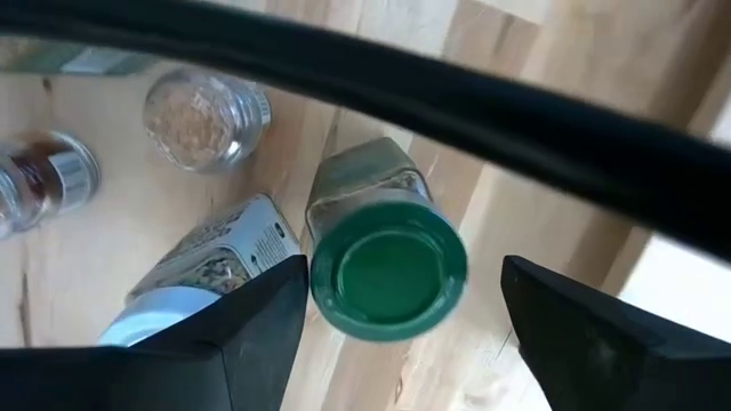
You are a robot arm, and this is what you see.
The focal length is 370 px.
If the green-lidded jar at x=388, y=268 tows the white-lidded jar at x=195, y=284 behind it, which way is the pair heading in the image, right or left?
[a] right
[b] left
[a] right
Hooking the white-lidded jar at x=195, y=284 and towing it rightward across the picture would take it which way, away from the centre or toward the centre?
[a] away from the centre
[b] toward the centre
[b] toward the centre
